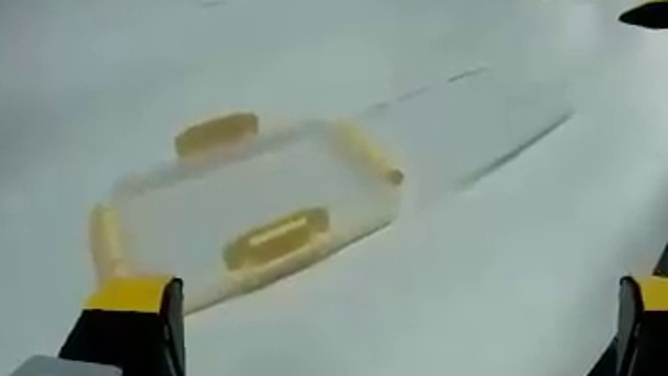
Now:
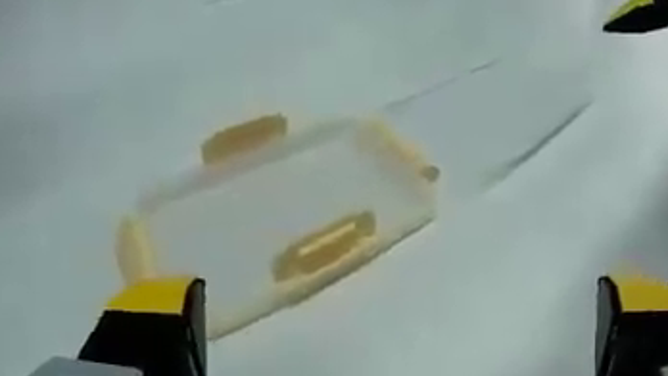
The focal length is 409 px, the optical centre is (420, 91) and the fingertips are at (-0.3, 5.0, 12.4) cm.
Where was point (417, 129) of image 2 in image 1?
[390, 133]
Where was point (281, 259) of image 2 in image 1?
[232, 249]
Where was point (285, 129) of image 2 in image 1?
[256, 128]
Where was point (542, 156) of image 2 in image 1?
[515, 164]
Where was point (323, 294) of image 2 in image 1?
[277, 285]
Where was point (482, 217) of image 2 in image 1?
[445, 221]
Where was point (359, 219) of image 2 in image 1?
[311, 215]
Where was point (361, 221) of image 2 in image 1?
[313, 217]
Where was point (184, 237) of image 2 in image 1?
[153, 226]
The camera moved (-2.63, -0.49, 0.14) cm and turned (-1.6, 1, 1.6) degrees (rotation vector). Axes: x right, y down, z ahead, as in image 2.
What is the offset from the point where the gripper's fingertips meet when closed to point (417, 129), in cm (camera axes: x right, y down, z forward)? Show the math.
In image 1: (390, 133)
Lens distortion: small
Without the rotation = (390, 133) rotated by (1.6, -1, -1.6) degrees = (384, 122)
Parallax in x = 384 - 417 = -33 px
Pixels from centre = 384 - 420 = -36 px
Depth = (focal length * move right - pixels from centre * move ahead) / parallax = (409 * (-2.63) - (-36) * 0.14) / (-33) = (-1075.67 - (-5.04)) / (-33) = -1070.63 / (-33) = 32.4 cm
Right of the camera = (x - centre x) * depth / focal length = (417 - 420) * 32.4 / 409 = -0.2 cm
Down from the camera = (y - centre y) * depth / focal length = (129 - 91) * 32.4 / 409 = 3.0 cm
From the fingertips = (right, down, depth) - fingertips = (-0.2, 3.0, 32.4) - (-0.3, 5.0, 12.4) = (0.1, -2.0, 20.0) cm
Between the fingers? no
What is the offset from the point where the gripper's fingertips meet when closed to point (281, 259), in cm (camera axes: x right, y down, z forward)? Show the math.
In image 1: (232, 249)
Lens distortion: too large to triangulate
Estimated depth ~ 17.4 cm
Right of the camera ~ -6.6 cm
Down from the camera ~ 8.0 cm
From the fingertips = (right, down, depth) - fingertips = (-6.6, 8.0, 17.4) - (-0.3, 5.0, 12.4) = (-6.3, 3.0, 5.0) cm
Between the fingers? no
